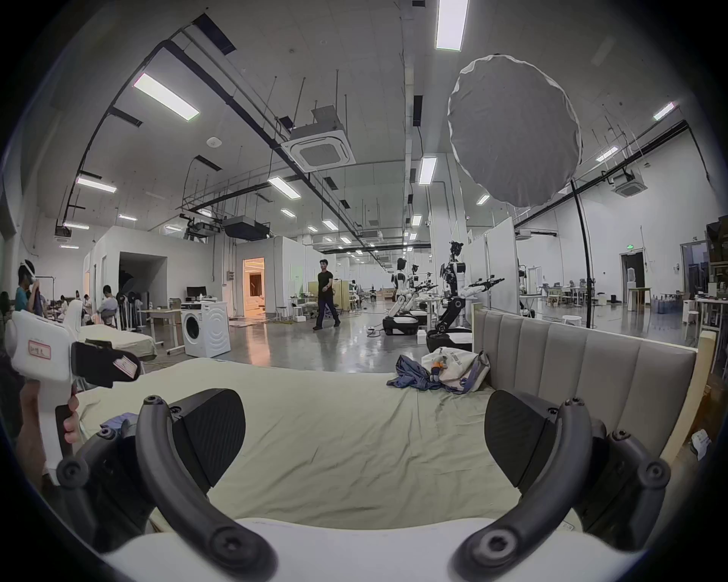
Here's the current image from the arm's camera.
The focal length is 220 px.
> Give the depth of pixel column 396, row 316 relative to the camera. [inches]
About 177.8 inches.
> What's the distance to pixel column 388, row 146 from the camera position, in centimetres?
Its depth is about 523.1 centimetres.
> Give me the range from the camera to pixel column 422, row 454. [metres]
Its depth is about 0.489 metres.
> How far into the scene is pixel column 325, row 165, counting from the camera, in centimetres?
355.7 centimetres, roughly.
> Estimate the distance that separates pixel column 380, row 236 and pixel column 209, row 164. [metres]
~6.488 metres
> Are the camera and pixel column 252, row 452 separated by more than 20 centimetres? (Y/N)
Y
